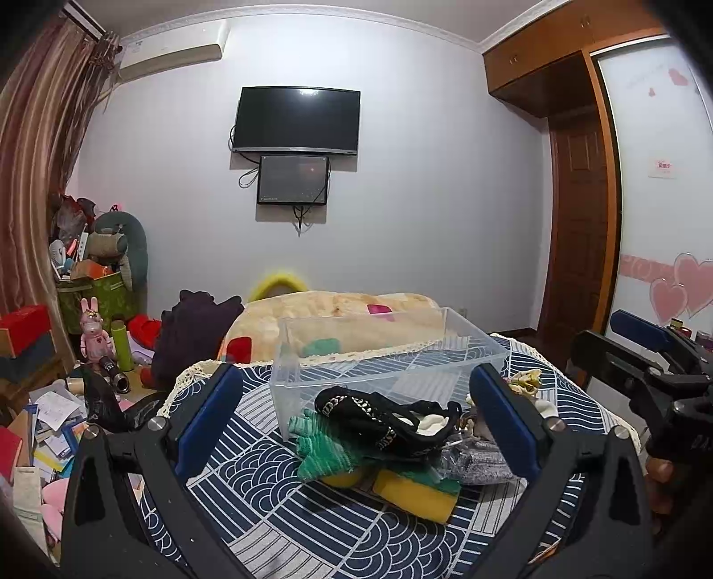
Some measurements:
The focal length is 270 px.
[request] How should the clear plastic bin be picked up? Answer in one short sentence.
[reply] Grip it gently by the rim and keep it level so the thin plastic doesn't crack.
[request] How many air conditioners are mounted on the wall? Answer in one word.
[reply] One
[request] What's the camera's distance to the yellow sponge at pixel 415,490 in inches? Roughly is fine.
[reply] 6
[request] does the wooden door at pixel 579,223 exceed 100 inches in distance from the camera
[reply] No
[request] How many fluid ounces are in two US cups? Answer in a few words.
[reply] 16 US fluid ounces
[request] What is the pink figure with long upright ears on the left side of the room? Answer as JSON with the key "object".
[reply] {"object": "toy rabbit"}
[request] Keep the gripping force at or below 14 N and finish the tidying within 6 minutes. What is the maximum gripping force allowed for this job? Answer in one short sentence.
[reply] The maximum gripping force allowed is 14 N.
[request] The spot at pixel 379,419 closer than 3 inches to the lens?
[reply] No
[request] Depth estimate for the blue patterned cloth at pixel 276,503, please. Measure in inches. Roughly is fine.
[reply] 7
